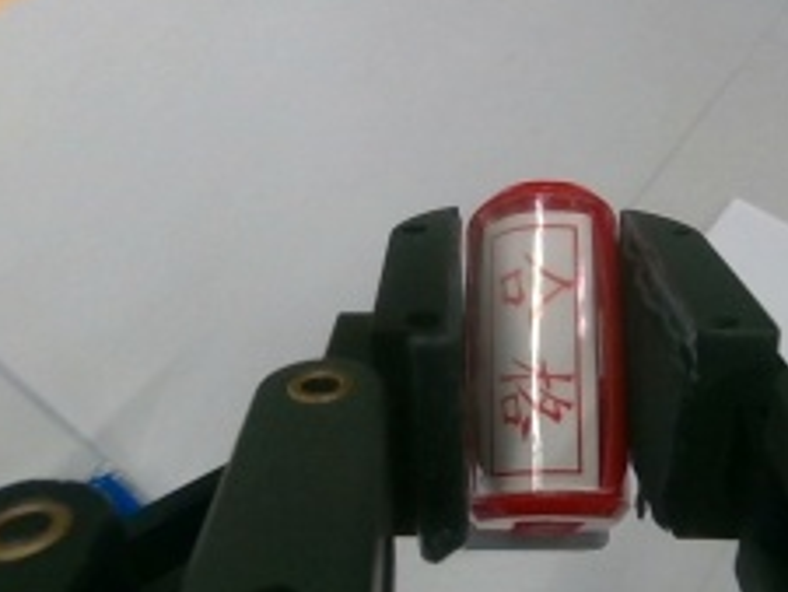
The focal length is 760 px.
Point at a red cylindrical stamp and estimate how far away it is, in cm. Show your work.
Position in the image: (541, 232)
Edges: (539, 183), (551, 533)
Size in pixels = sqrt((551 - 539)^2 + (533 - 183)^2) = 350 px
True size: about 4.9 cm
Depth = focal length * true size / size in pixels = 760 * 4.9 / 350 = 10.6 cm
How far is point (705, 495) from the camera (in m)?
0.089
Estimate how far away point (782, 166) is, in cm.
31.0
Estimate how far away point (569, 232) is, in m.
0.106
